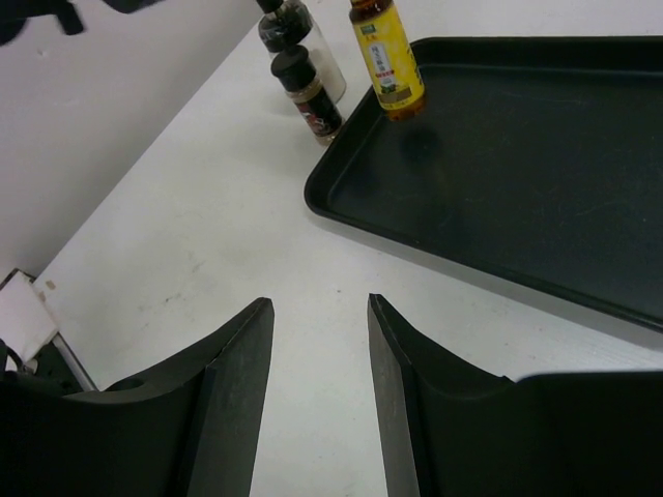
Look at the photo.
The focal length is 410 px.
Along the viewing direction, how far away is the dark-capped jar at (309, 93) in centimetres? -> 40.6cm
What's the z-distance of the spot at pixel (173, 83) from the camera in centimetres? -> 70.9cm
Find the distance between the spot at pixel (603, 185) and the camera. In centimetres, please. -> 30.4cm
